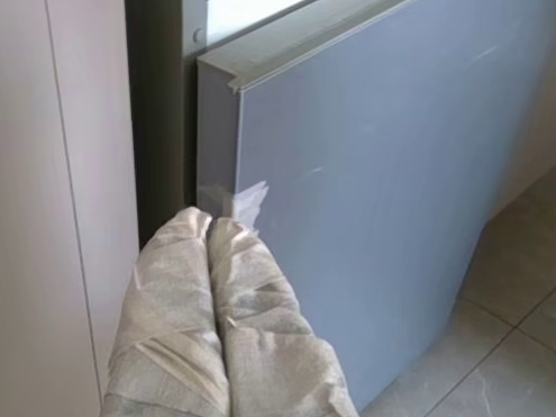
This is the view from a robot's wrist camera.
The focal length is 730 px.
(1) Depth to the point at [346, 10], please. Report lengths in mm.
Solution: About 657 mm.
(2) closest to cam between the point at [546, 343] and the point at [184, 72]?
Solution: The point at [184, 72].
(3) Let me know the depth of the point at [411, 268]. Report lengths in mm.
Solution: About 1054 mm.
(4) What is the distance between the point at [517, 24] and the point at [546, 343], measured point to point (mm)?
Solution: About 734 mm.
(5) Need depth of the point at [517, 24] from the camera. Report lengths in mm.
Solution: About 907 mm.
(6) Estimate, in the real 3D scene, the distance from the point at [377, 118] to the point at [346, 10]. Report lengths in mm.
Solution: About 124 mm.
